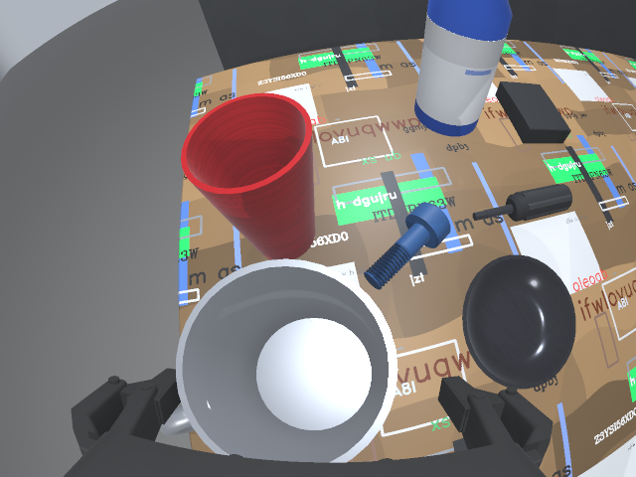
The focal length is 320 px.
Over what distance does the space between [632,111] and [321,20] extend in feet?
1.829

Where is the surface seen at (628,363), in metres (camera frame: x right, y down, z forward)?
(0.258, 0.103, 0.159)

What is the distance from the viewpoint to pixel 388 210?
0.242 m

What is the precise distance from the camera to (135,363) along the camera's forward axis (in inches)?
34.07

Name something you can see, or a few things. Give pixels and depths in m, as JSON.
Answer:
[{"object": "cup", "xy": [251, 156], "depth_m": 0.198}, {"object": "mug", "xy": [284, 366], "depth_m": 0.196}, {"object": "bowl", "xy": [519, 321], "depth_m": 0.189}, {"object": "bottle", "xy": [459, 62], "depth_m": 0.197}, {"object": "box", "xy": [532, 113], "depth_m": 0.248}, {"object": "screwdriver", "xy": [532, 204], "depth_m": 0.207}]

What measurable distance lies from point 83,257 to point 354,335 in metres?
1.312

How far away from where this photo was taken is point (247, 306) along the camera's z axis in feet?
0.482

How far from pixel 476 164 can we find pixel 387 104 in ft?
0.350

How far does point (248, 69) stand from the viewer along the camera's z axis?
1.140ft

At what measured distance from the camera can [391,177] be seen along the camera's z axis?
0.255 m

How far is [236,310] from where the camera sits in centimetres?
14.0

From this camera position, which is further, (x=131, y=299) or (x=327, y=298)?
(x=131, y=299)

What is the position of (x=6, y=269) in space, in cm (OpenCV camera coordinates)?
(-164.7, 16.5, 110.2)

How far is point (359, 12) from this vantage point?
49.9 centimetres

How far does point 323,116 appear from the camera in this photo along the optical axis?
29.4 cm

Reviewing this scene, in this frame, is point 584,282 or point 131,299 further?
point 131,299

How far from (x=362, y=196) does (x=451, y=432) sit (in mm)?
187

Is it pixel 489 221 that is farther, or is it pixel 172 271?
pixel 172 271
